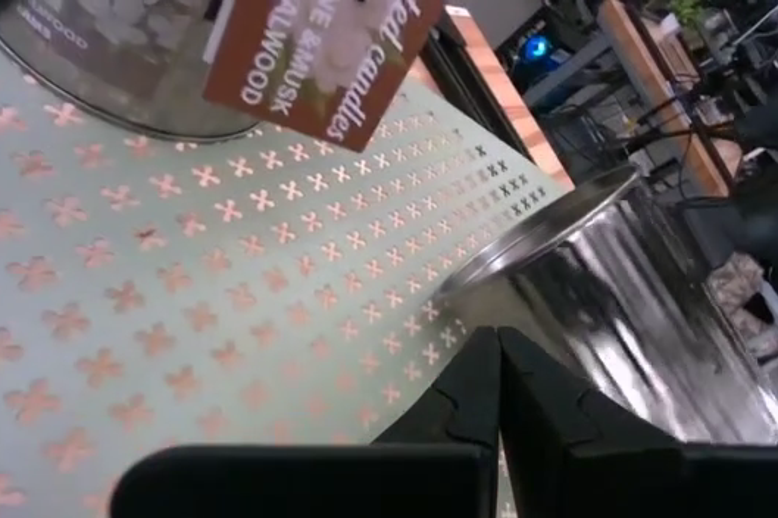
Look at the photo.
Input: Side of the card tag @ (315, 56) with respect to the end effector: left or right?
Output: left
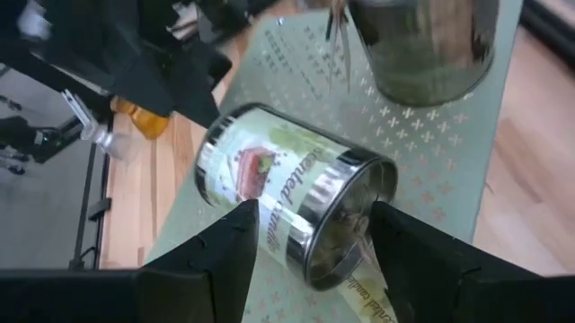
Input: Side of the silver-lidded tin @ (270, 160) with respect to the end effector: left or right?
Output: left
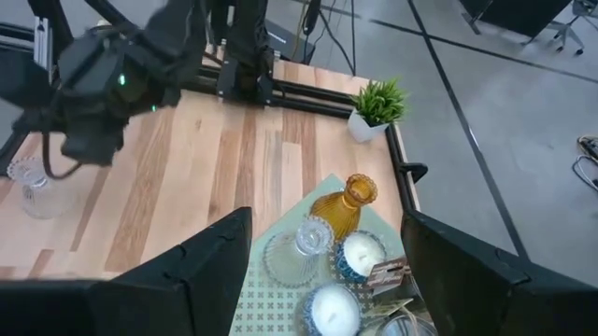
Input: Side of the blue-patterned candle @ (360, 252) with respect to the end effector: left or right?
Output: right
